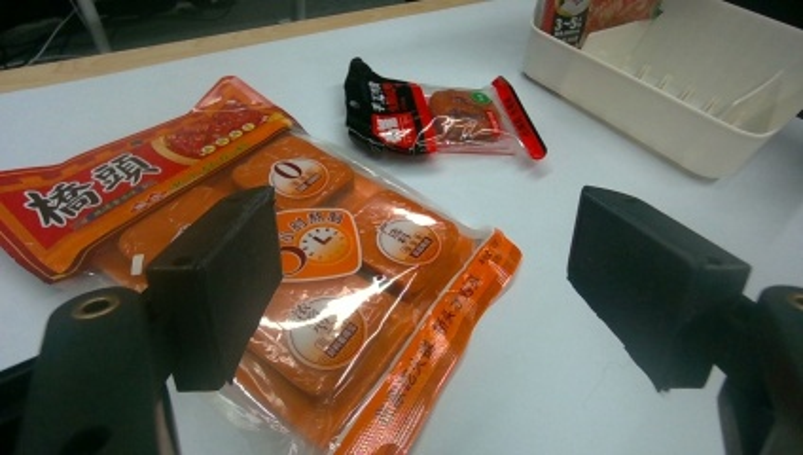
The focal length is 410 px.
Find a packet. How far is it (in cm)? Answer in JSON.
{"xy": [408, 118], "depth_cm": 32.3}
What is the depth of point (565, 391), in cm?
20.4
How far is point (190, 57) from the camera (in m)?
0.365
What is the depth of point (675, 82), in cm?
42.9
